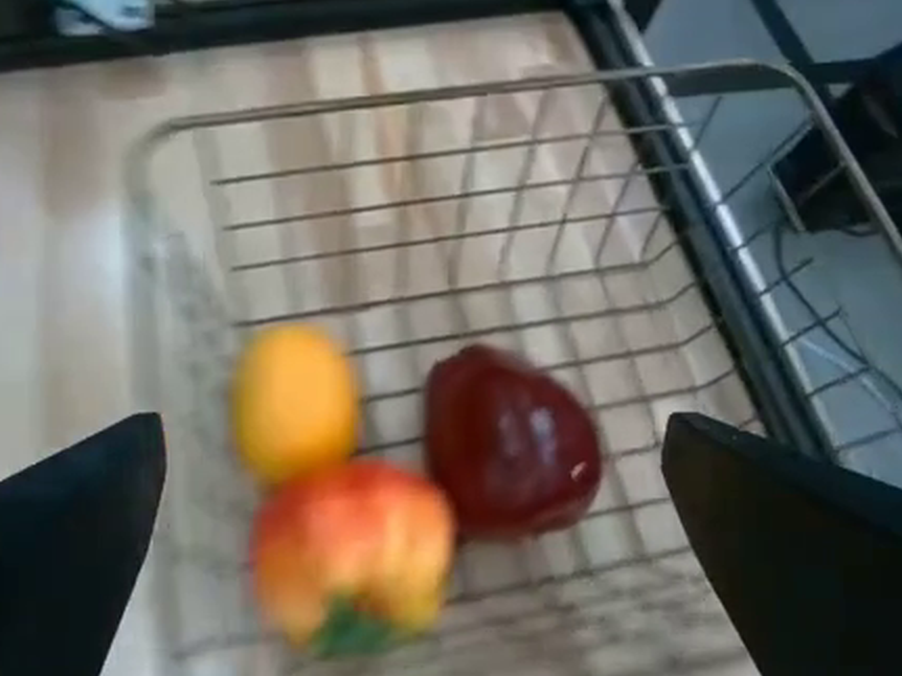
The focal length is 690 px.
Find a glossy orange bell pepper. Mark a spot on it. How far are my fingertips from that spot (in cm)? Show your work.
Where the fingertips would meet: at (435, 452), depth: about 10.9 cm
Glossy orange bell pepper: at (354, 528), depth: about 24.3 cm
Forward = object depth - fingertip depth = 24.3 - 10.9 = 13.4 cm
Right of the fingertips: about -1.6 cm
Down from the fingertips: about 5.0 cm
Total distance = sqrt(forward^2 + right^2 + down^2) = sqrt(13.4^2 + (-1.6)^2 + 5.0^2) = 14.4 cm
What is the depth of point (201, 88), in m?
0.416
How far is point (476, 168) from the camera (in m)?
0.405
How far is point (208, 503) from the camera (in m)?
0.316
